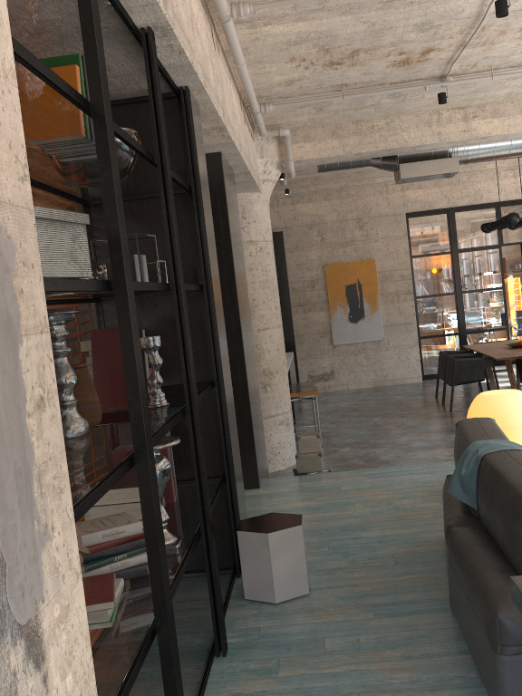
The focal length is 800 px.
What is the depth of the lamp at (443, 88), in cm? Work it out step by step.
Edge pixels: (444, 77), (441, 105)
Real span ≈ 25.0 cm
Span in pixels = √((444 − 441)² + (105 − 77)²) = 28 px
Distance = focal length × real span ÷ span in pixels = 800 × 25.0 ÷ 28 = 714.3 cm
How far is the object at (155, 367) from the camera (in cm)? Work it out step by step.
Edge pixels: (144, 330), (153, 409)
Real span ≈ 34.1 cm
Span in pixels = √((153 − 144)² + (409 − 330)²) = 80 px
Distance = focal length × real span ÷ span in pixels = 800 × 34.1 ÷ 80 = 341.0 cm
